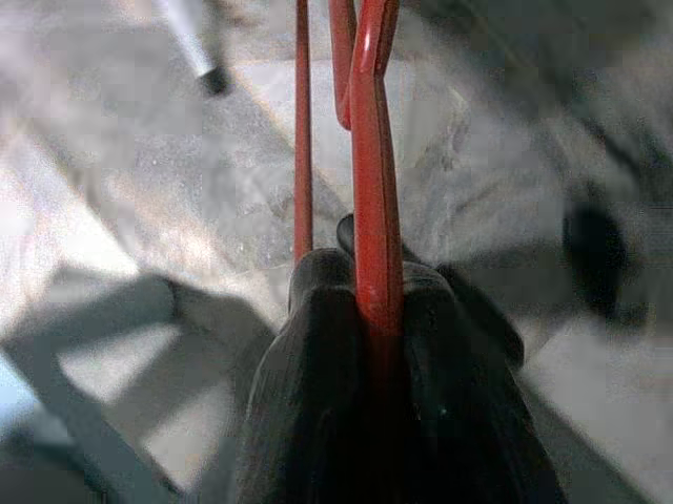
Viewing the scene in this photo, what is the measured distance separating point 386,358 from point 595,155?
0.64 metres

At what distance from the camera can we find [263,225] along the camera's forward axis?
0.64 m

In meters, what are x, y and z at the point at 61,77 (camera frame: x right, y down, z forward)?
(-0.432, -0.272, 0.656)

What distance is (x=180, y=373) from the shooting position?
2.179ft

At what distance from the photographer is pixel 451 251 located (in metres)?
0.61

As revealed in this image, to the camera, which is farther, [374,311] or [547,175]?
[547,175]

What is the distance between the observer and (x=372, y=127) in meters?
0.08

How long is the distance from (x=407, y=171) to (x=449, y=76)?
0.14m

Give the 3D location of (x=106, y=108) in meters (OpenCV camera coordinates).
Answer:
(-0.359, -0.221, 0.651)

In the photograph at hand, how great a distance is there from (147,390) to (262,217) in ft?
1.08

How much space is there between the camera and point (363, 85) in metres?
0.09

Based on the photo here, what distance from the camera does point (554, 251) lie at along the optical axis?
59.9 centimetres

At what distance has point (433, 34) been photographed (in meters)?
0.59

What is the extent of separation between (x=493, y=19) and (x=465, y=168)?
0.21 m

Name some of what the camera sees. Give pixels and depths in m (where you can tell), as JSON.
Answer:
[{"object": "thin red wire hanger", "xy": [372, 189]}, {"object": "grey marbled floor", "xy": [158, 158], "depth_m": 0.648}]

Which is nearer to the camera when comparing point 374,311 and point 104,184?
point 374,311

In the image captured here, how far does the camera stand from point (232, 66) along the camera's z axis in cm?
62.4
